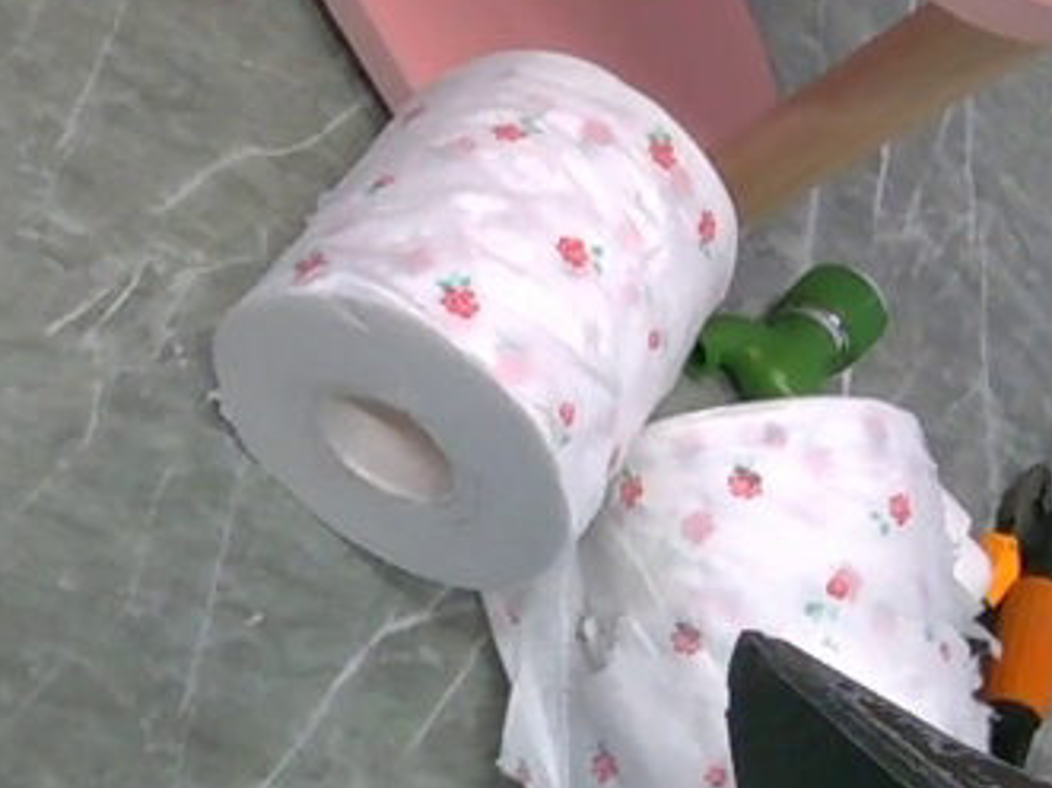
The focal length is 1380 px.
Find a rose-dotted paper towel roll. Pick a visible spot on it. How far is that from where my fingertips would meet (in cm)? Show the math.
Where the fingertips would meet: at (334, 659), depth ≈ 14.9 cm
Rose-dotted paper towel roll: at (456, 344), depth ≈ 32.8 cm
Forward = object depth - fingertip depth = 32.8 - 14.9 = 17.9 cm
Right of the fingertips ≈ 2.2 cm
Down from the fingertips ≈ -5.4 cm
Distance = sqrt(forward^2 + right^2 + down^2) = sqrt(17.9^2 + 2.2^2 + (-5.4)^2) = 18.8 cm
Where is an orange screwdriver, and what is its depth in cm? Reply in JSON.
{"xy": [1034, 506], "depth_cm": 58.3}
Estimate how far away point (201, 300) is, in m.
0.419
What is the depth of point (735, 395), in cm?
52.2
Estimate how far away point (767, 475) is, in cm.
38.4
